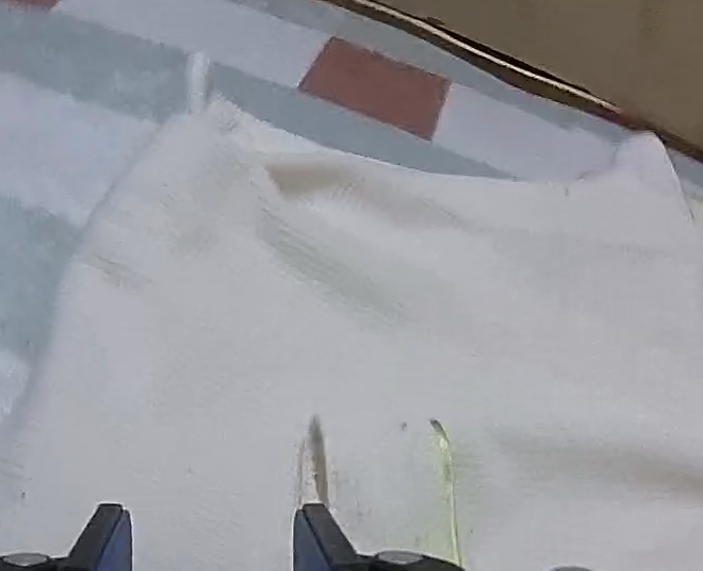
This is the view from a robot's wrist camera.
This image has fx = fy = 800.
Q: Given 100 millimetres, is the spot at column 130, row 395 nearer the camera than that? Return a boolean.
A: False
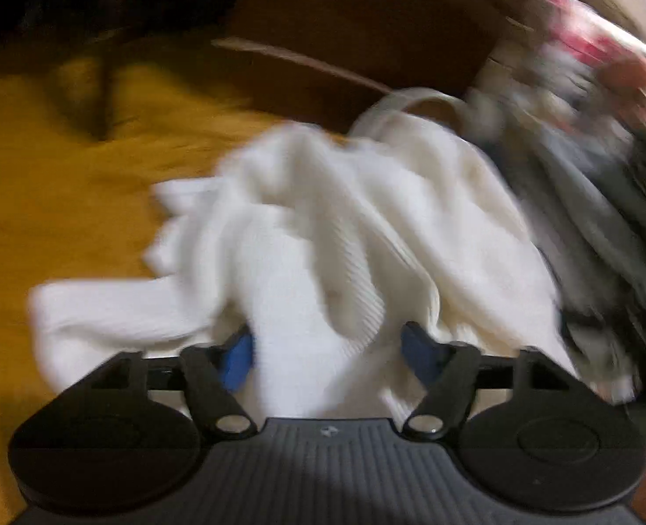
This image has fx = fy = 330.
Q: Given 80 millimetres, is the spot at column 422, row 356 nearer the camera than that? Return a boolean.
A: False
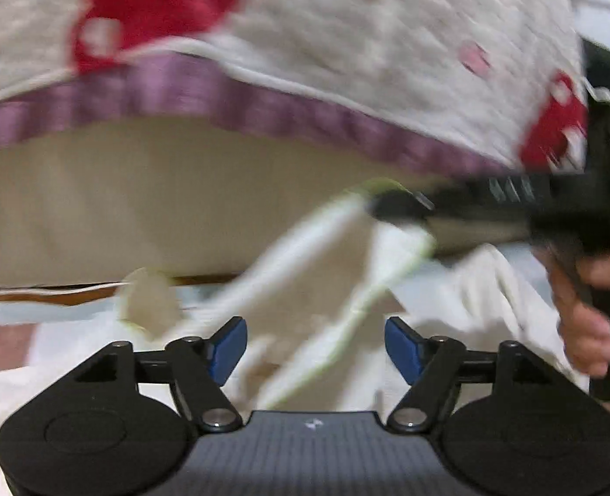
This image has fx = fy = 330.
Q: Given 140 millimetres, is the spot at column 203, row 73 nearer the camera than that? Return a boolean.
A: False
